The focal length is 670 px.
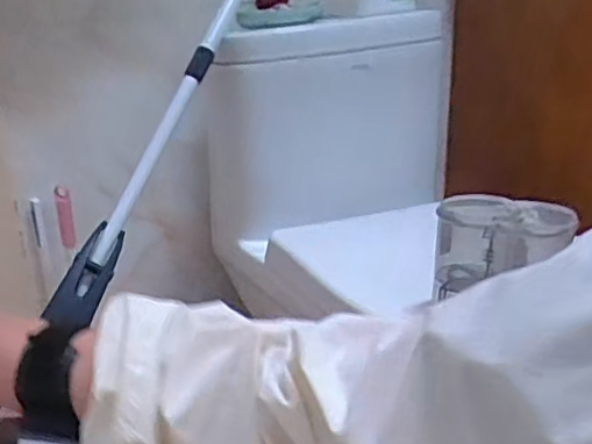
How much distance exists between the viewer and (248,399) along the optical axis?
325 millimetres

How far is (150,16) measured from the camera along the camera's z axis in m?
1.137

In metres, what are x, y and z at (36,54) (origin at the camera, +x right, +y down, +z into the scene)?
(-0.456, -0.296, 1.166)

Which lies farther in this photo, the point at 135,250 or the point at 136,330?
the point at 135,250

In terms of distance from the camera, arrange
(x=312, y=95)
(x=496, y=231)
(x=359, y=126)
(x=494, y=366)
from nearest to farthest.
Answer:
(x=494, y=366), (x=496, y=231), (x=312, y=95), (x=359, y=126)

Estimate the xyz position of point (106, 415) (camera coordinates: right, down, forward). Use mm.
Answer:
(-100, 102, 333)

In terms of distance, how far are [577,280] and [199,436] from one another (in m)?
0.189

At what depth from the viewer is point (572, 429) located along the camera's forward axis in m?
0.188

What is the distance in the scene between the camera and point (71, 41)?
3.804 ft

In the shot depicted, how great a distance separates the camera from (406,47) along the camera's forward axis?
3.492 feet

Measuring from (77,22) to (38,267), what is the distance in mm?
414

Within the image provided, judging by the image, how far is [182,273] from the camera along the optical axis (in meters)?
1.310

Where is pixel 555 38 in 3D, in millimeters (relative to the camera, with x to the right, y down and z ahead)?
(404, -284, 1217)

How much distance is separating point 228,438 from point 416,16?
875 millimetres

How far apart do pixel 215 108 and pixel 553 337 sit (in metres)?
0.993

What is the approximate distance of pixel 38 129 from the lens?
1248mm

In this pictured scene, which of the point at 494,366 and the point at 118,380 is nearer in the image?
the point at 494,366

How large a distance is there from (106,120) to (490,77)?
695mm

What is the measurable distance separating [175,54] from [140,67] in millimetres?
65

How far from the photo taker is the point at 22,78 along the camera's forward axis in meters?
1.192

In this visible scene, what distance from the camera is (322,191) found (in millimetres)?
1488

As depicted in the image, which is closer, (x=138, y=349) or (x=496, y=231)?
(x=138, y=349)

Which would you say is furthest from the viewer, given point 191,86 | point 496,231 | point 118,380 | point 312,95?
point 312,95
